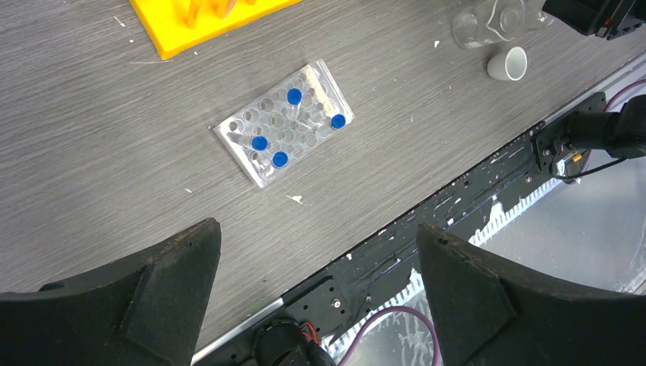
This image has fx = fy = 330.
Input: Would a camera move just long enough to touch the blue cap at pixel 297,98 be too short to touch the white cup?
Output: yes
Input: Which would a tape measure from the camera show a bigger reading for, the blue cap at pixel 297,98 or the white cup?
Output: the white cup
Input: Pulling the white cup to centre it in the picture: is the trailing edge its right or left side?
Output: right
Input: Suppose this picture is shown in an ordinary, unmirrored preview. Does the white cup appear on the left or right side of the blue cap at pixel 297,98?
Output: right
